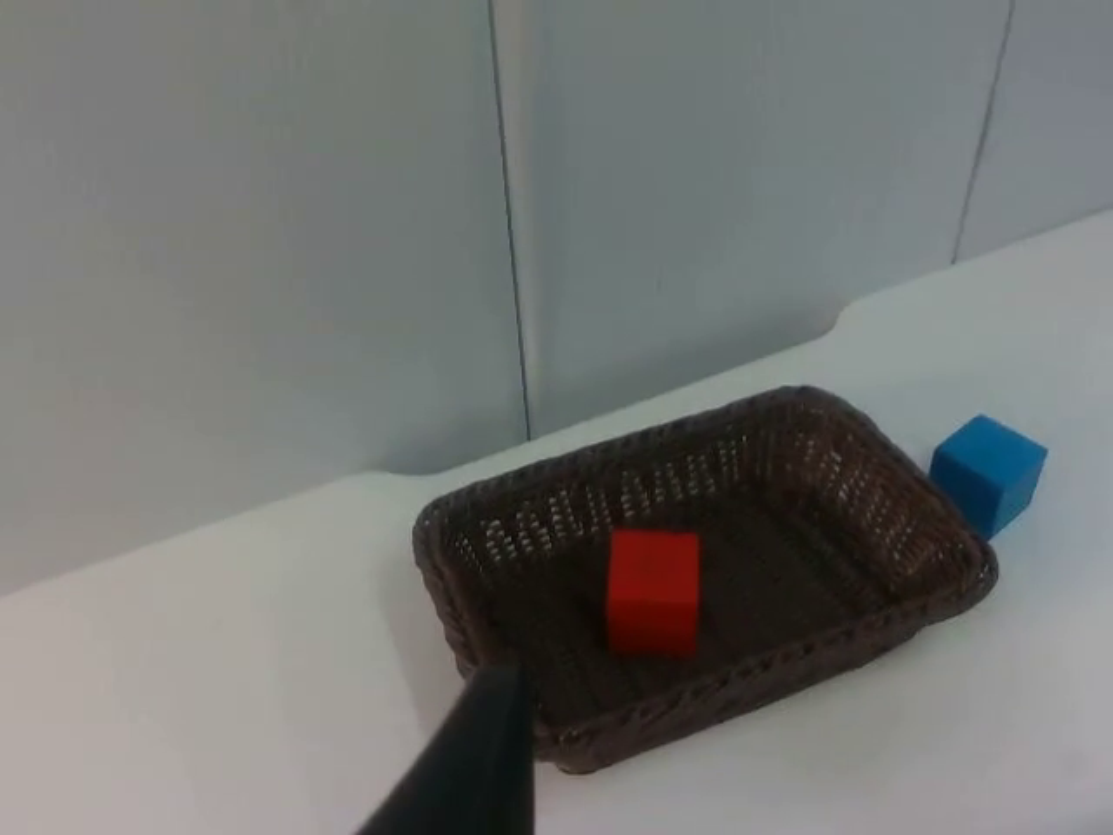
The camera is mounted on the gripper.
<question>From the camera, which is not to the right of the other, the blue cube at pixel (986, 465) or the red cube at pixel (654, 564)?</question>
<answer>the red cube</answer>
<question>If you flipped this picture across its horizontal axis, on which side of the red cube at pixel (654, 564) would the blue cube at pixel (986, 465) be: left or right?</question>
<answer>right</answer>
